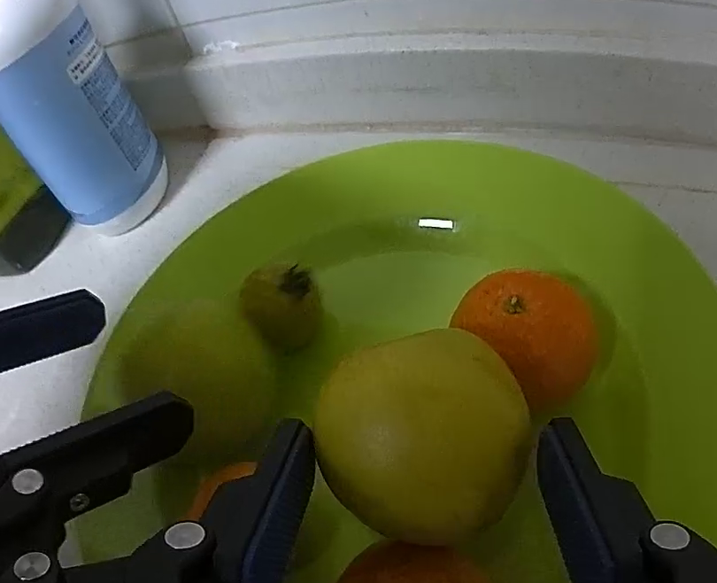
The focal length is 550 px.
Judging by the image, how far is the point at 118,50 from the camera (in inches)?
10.85

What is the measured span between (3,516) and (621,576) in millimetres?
109

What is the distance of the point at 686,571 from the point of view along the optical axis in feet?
0.195

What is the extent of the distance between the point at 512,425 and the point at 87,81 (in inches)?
8.37

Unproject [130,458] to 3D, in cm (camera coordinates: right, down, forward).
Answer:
(-5.5, 3.9, 11.8)

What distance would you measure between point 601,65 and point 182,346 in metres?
0.186

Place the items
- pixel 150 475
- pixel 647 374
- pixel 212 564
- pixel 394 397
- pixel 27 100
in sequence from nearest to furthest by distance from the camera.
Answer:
pixel 212 564, pixel 394 397, pixel 647 374, pixel 150 475, pixel 27 100

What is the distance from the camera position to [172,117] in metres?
0.293

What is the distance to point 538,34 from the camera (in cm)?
19.8

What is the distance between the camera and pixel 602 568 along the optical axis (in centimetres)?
6.7

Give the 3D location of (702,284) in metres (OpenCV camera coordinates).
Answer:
(0.105, -0.002, 0.145)

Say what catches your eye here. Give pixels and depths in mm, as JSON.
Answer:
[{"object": "green plate", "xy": [710, 294], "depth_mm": 142}]

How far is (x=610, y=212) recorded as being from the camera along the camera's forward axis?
0.170 meters

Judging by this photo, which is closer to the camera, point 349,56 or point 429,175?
point 429,175

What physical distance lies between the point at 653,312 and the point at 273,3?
8.22 inches

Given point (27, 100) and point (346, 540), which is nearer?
point (346, 540)

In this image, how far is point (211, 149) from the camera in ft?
0.938

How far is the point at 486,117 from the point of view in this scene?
23.3 cm
